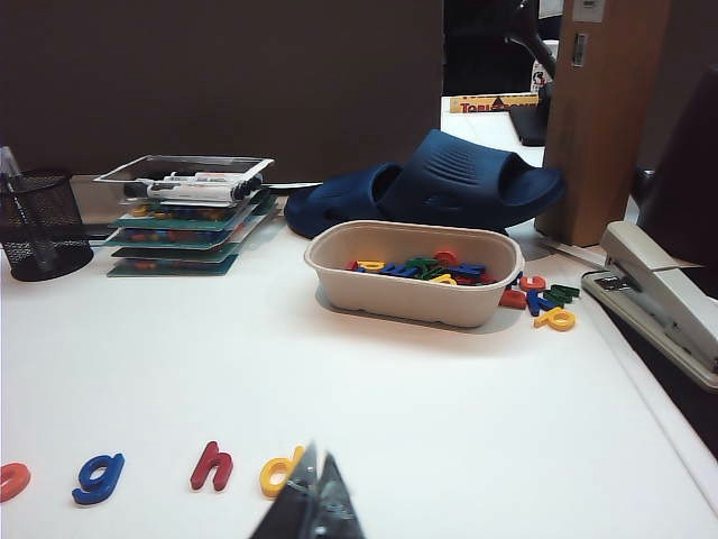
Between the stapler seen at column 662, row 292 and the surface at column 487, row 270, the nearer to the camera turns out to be the stapler seen at column 662, row 292.
